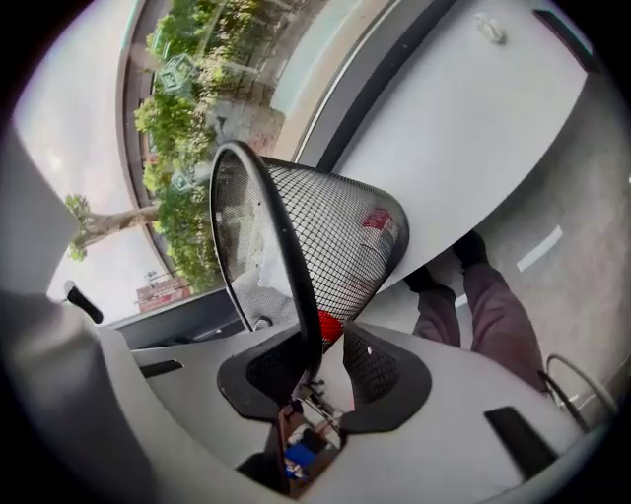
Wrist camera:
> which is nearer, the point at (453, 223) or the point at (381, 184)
The point at (453, 223).
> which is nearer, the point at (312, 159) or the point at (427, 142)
The point at (427, 142).
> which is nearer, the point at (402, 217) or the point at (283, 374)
The point at (283, 374).
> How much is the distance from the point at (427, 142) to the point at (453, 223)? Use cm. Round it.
Roughly 15 cm.
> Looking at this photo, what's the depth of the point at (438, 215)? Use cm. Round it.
Roughly 21 cm.
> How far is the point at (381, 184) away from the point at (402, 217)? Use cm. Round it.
Roughly 8 cm.
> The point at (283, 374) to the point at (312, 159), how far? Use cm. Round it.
Roughly 37 cm.
